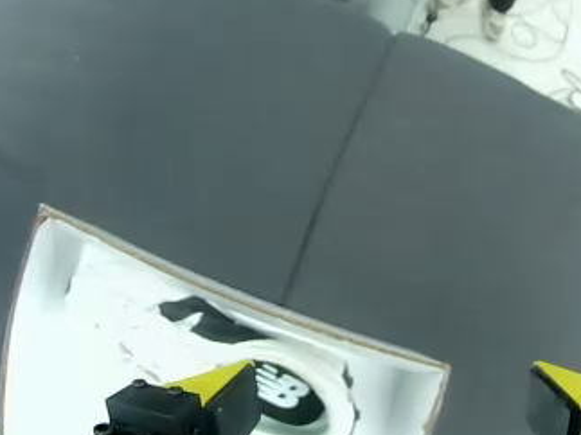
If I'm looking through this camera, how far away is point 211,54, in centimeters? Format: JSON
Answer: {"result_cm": 43.4}
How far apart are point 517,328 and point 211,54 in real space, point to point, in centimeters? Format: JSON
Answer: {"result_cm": 48.5}
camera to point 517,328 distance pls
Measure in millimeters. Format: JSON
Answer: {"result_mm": 354}
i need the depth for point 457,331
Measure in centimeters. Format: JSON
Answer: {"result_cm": 35.7}
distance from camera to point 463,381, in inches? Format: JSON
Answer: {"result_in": 13.6}
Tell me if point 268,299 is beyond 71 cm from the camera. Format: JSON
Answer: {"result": false}
